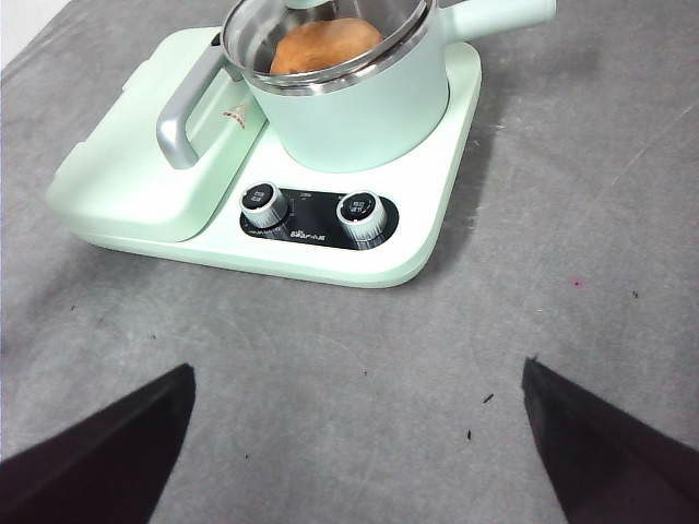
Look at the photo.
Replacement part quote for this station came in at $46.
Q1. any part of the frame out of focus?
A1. yes, the dark gripper fingers at the bottom

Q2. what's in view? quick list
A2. mint-green cooker with pot and griddle, tan food item, two knobs, grey surface, gripper fingers

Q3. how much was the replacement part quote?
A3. The quote was $46.

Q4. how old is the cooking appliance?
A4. Can't tell its age from a photo.

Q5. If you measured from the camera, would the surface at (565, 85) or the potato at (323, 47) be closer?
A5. potato at (323, 47)

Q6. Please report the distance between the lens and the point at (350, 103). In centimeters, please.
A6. 34.1

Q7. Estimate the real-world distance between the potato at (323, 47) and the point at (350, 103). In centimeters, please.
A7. 5.1

